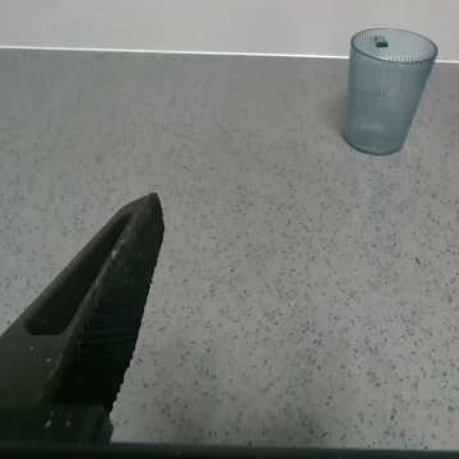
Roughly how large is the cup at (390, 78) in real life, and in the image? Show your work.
Physical size ≈ 13.8 cm
Opposite edges: (381, 154), (396, 29)
Apparent size = √((396 - 381)² + (154 - 29)²) = 126 px
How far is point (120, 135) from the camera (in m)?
0.469
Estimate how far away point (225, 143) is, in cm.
46.4
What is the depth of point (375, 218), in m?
0.385
